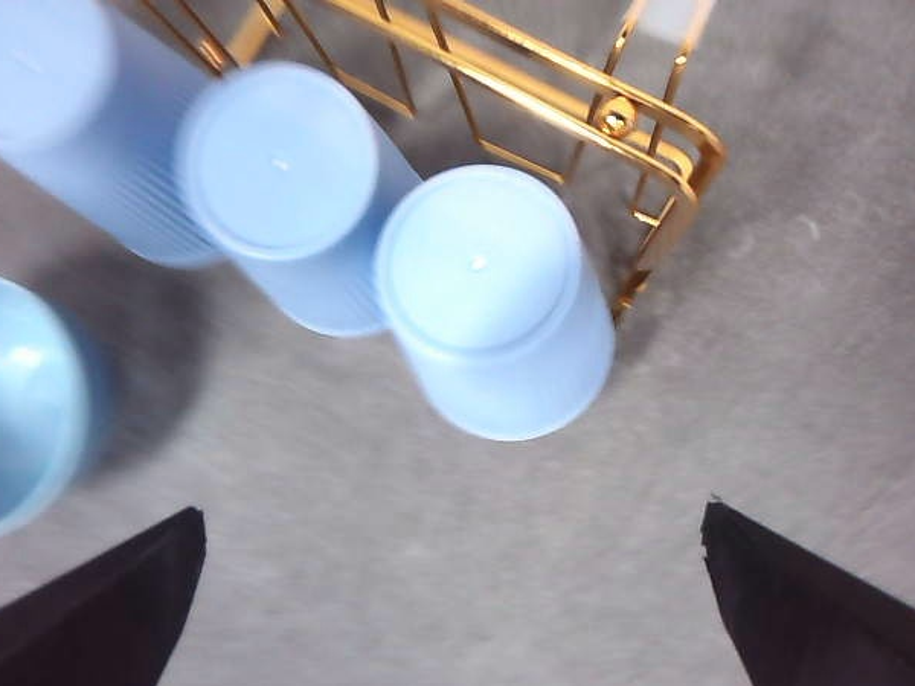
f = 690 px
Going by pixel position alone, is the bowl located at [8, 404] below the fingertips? no
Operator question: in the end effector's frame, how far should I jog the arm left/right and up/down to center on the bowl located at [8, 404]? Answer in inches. left 9.1 in and down 3.0 in
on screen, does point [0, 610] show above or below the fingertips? below
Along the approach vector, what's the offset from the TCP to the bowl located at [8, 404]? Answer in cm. 22.1 cm
